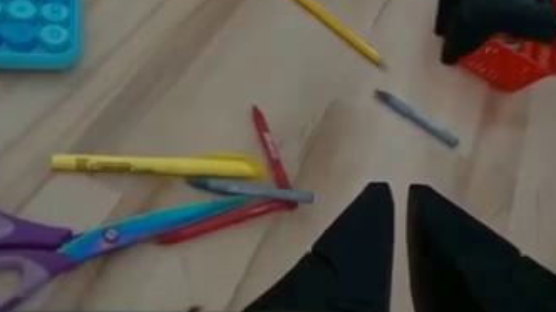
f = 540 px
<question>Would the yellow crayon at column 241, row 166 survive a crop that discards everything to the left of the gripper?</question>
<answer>no</answer>
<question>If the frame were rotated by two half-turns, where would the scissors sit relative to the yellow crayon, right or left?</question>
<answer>left</answer>
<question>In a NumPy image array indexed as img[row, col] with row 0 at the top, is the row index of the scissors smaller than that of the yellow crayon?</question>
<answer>no</answer>
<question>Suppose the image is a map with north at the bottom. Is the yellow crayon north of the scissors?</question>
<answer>no</answer>
